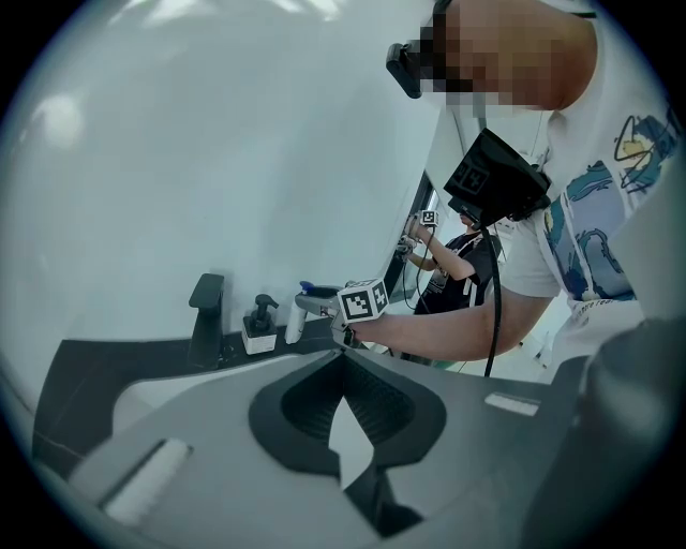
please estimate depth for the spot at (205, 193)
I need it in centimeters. approximately 21.8cm
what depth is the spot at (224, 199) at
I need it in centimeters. approximately 24.7cm
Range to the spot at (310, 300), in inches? approximately 14.4in
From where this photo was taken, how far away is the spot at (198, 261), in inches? approximately 10.0in
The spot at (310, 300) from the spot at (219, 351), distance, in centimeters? approximately 21.0cm
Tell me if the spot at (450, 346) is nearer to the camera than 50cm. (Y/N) Y
